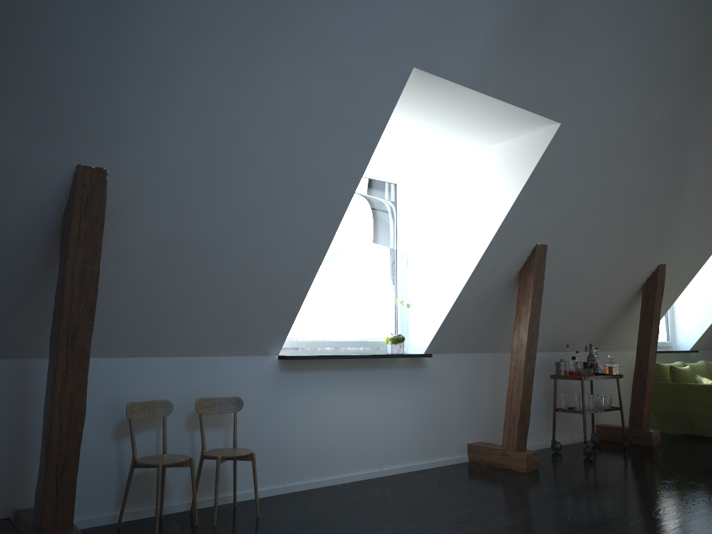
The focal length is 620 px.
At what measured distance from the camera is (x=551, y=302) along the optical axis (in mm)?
5800

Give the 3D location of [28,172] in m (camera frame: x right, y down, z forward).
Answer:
(-1.49, -0.43, 2.80)

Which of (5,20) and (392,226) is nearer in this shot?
(5,20)

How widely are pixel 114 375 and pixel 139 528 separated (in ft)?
2.87

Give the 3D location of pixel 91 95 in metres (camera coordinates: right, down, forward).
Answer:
(-1.18, -0.76, 2.74)

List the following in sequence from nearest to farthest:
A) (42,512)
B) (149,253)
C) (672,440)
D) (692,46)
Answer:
(42,512)
(149,253)
(692,46)
(672,440)

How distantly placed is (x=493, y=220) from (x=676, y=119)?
1774 millimetres

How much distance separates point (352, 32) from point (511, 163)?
6.49 feet

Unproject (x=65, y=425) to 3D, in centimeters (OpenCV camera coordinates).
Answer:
(-138, 75, 293)

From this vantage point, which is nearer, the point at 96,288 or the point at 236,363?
the point at 96,288

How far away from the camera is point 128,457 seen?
3.66 metres

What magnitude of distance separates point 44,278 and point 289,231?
136cm

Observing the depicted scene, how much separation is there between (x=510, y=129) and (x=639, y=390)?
11.6ft

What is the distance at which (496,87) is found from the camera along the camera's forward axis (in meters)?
3.87

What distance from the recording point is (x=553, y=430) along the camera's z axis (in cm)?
596

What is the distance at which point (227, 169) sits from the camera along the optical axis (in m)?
3.29

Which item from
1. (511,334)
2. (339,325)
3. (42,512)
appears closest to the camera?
(42,512)

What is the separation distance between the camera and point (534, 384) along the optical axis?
20.2 ft

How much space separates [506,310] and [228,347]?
2.60m

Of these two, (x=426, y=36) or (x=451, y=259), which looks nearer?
(x=426, y=36)

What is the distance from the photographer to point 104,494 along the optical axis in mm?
3563

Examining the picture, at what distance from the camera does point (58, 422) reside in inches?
114

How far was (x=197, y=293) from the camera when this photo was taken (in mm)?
3689
